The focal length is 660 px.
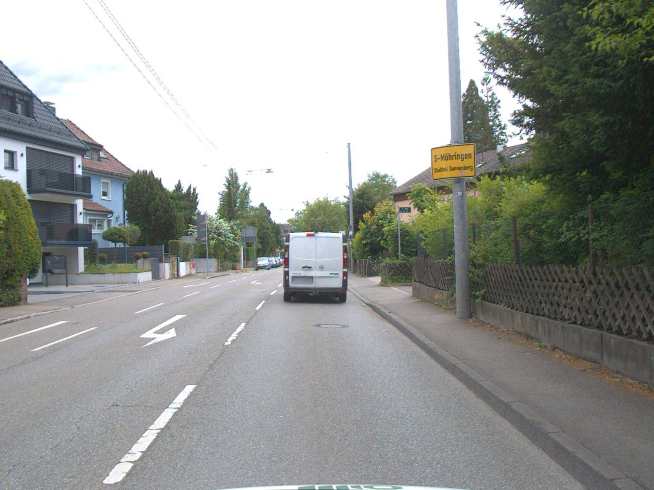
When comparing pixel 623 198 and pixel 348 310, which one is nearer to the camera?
pixel 623 198

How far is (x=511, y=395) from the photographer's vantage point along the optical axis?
633 centimetres

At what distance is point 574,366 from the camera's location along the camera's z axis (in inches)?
291

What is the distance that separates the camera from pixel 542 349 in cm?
847

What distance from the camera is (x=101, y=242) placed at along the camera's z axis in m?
46.9

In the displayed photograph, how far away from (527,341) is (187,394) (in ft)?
15.8

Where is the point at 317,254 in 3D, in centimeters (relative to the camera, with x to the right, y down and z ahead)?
(-26, 25, 1814)

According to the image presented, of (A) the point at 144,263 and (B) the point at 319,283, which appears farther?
(A) the point at 144,263

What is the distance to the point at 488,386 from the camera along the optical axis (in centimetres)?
688

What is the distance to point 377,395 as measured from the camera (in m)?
6.89

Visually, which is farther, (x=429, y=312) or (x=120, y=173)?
(x=120, y=173)

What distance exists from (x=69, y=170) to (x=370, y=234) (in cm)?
1807

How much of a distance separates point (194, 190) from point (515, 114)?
225 ft

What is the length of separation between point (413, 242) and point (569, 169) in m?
17.7

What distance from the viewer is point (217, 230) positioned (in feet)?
222

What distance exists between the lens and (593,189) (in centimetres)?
955

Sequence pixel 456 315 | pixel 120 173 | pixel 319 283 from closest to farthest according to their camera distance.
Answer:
pixel 456 315
pixel 319 283
pixel 120 173

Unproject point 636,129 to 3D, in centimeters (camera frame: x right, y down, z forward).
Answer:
(315, -112, 677)

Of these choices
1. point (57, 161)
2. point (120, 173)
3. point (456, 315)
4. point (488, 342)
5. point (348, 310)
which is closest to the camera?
point (488, 342)

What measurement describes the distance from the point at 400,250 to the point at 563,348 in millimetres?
18406

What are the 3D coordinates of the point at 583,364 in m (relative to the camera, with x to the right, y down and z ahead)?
(2.87, 1.27, 7.44)

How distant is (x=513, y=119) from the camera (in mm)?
10347

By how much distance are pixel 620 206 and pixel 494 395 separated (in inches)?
94.2
